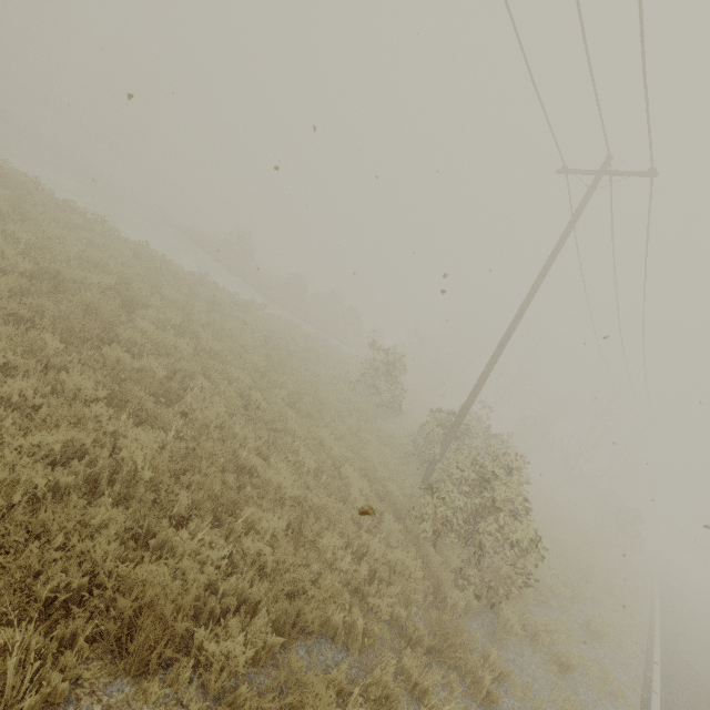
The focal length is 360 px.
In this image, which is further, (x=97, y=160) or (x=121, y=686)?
(x=97, y=160)

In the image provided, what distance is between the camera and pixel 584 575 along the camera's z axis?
13.6 metres

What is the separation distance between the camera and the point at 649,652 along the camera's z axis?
11180mm

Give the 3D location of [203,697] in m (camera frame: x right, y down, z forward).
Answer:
(-1.35, 3.04, 3.16)

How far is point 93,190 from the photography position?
20453 mm

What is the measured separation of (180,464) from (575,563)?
16.6 meters

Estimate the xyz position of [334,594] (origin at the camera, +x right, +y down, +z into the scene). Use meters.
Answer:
(-0.28, 3.29, 4.89)

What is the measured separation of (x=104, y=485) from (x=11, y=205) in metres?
9.00

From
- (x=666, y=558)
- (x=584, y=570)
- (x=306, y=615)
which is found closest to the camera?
(x=306, y=615)

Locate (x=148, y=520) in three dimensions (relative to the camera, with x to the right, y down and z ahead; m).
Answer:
(-2.35, 1.88, 4.03)

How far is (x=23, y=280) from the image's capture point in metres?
6.58

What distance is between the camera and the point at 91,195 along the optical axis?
62.4 feet

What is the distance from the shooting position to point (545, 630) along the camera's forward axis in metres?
7.88

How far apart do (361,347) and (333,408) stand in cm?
2131

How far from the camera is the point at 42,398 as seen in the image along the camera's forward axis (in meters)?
4.81

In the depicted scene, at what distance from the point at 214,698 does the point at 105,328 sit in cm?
639

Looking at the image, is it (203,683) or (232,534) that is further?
(232,534)

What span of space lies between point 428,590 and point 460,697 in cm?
149

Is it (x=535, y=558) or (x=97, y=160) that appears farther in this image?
(x=97, y=160)

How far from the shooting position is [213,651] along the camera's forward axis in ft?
11.3

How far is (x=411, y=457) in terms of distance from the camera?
464 inches

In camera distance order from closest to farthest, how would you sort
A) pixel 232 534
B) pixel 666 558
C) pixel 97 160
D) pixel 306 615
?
pixel 306 615, pixel 232 534, pixel 97 160, pixel 666 558
